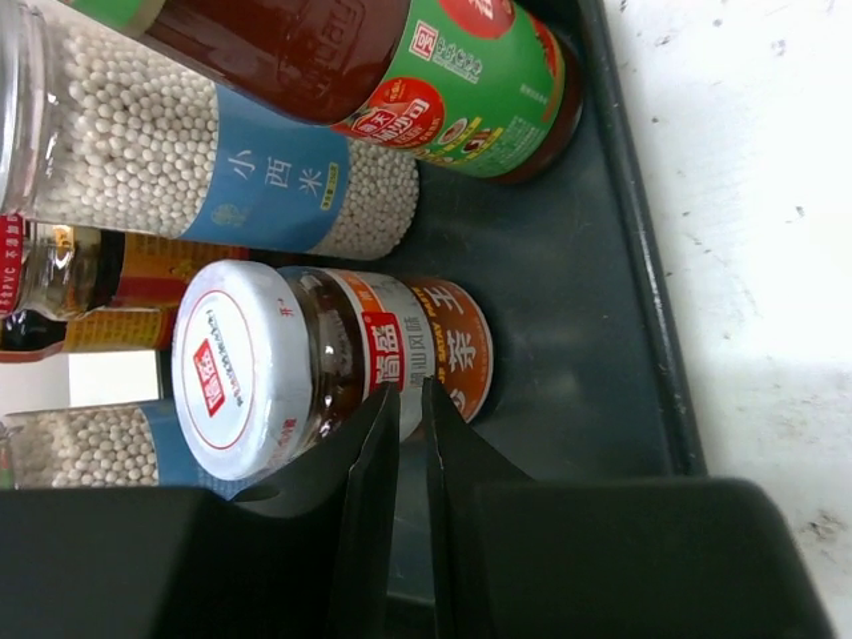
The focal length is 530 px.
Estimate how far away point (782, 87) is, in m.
0.136
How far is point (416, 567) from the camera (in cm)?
22.4
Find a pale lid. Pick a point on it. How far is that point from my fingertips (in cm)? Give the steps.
Where the fingertips would meet: pixel (410, 392), depth ≈ 14.9 cm
Pale lid: pixel (241, 353), depth ≈ 13.2 cm
Forward = object depth - fingertip depth = 13.2 - 14.9 = -1.7 cm
Right of the fingertips ≈ -4.2 cm
Down from the fingertips ≈ -1.2 cm
Total distance = sqrt(forward^2 + right^2 + down^2) = sqrt((-1.7)^2 + (-4.2)^2 + (-1.2)^2) = 4.7 cm
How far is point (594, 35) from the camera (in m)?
0.146
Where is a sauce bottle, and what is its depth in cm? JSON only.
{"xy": [462, 83], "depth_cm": 13.2}
